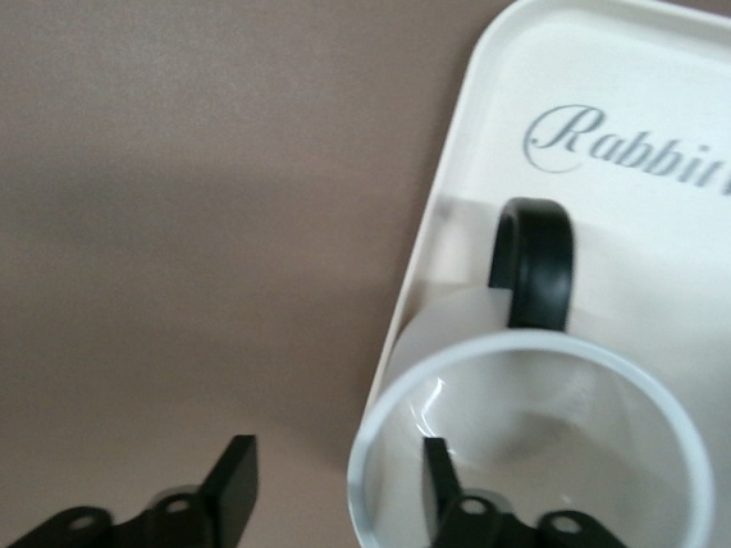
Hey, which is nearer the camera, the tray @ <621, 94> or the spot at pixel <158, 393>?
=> The tray @ <621, 94>
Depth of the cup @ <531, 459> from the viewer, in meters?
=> 0.214 meters
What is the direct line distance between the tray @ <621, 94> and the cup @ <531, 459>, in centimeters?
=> 15.3 centimeters
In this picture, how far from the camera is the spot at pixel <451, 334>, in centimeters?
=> 14.1 centimeters
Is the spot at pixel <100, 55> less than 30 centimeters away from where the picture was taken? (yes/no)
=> Yes
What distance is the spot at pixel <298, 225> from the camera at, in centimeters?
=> 21.7 centimeters
